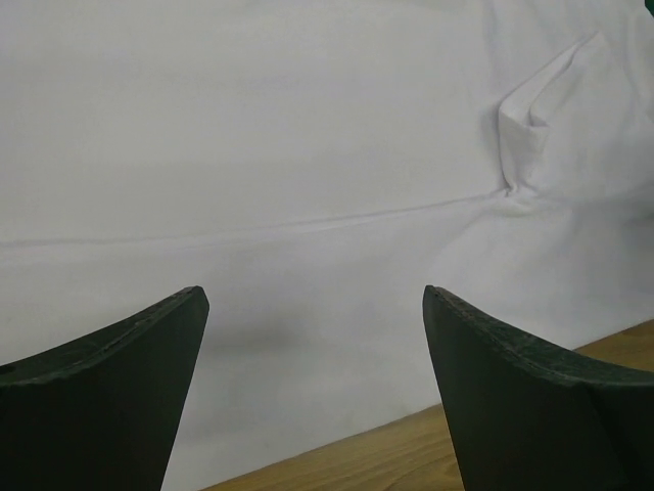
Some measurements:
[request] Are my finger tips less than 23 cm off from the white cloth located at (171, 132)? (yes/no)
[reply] Yes
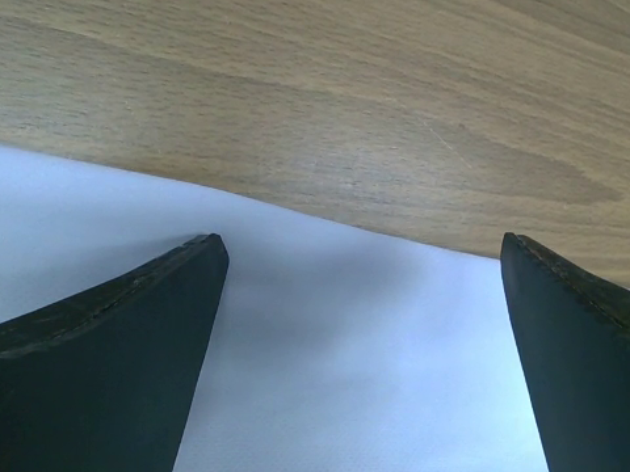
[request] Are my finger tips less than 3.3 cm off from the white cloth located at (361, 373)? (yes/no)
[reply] No
